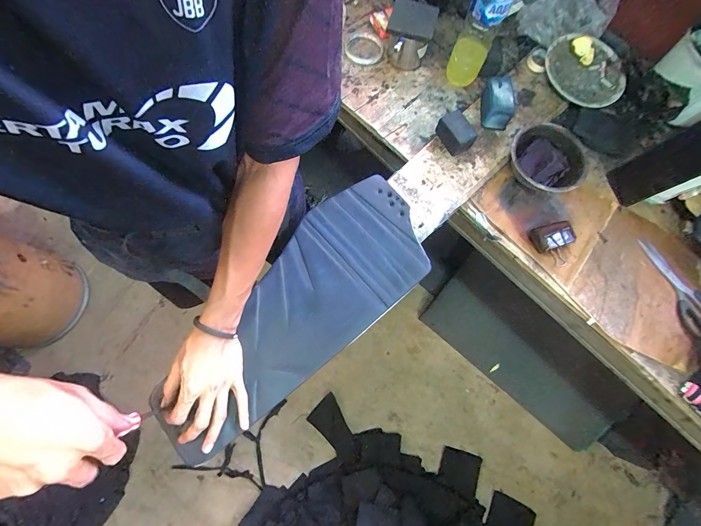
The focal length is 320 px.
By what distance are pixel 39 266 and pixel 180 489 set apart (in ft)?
3.24

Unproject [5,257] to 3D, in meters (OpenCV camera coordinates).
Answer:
(-1.147, -0.017, 1.051)

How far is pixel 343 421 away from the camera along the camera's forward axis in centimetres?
126.0

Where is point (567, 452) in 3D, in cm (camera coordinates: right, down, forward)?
(89.4, 78.2, 130.2)

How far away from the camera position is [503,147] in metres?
0.61

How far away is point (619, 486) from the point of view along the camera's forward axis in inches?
49.42

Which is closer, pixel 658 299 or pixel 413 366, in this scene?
pixel 658 299

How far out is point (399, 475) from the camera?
46.47 inches

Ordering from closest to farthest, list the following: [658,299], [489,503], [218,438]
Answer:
[218,438], [658,299], [489,503]

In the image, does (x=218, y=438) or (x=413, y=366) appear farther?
(x=413, y=366)

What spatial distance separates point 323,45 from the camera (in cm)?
27.2

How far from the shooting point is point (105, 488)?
1125 mm

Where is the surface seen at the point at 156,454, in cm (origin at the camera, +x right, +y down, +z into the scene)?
(-75.3, 74.3, 122.4)

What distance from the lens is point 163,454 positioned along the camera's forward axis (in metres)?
1.23

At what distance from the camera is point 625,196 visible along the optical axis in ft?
2.52

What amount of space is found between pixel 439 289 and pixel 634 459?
104.7 centimetres

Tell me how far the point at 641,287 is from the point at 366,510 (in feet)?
3.50

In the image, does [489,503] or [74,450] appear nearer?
[74,450]

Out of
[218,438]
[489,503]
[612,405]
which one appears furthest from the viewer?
[489,503]

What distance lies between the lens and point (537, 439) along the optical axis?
4.333 feet

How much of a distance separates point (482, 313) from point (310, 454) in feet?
2.90

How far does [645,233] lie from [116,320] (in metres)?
1.76

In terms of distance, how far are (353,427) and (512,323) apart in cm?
74.0
